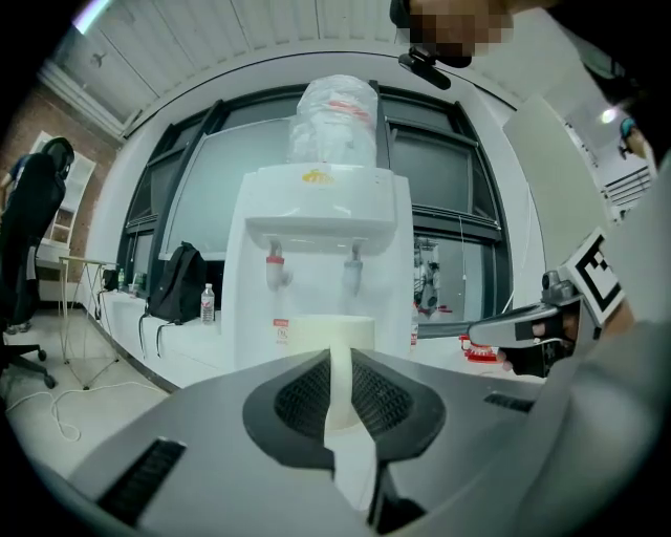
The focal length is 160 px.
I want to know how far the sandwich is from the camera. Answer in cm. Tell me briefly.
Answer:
I don't see the sandwich anywhere in the frame.
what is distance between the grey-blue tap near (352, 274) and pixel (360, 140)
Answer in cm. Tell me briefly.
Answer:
Taking depth into account, the grey-blue tap near (352, 274) and pixel (360, 140) are 32.0 cm apart.
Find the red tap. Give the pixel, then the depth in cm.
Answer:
(276, 270), 19.8 cm
